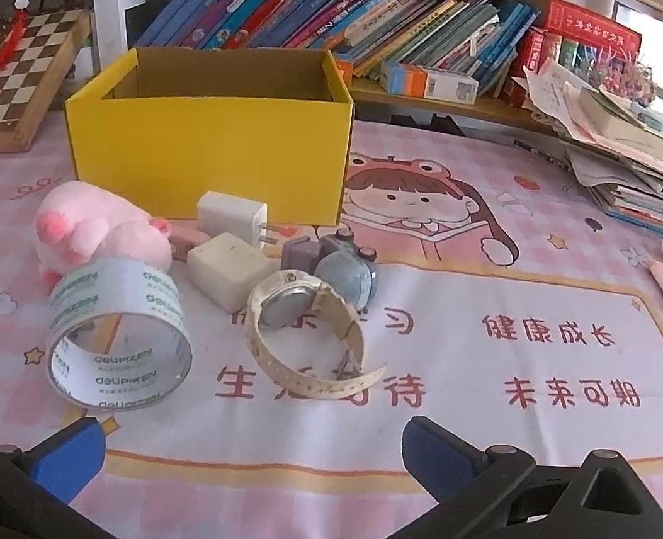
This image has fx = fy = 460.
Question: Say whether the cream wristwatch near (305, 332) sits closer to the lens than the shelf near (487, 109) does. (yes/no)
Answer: yes

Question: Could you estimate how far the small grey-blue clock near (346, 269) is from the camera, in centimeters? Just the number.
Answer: 31.7

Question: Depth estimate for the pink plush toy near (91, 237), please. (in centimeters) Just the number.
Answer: 28.6

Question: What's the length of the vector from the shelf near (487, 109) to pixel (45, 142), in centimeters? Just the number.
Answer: 64.9

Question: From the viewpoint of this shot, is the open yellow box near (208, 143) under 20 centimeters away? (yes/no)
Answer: no

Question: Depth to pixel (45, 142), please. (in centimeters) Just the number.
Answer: 52.4

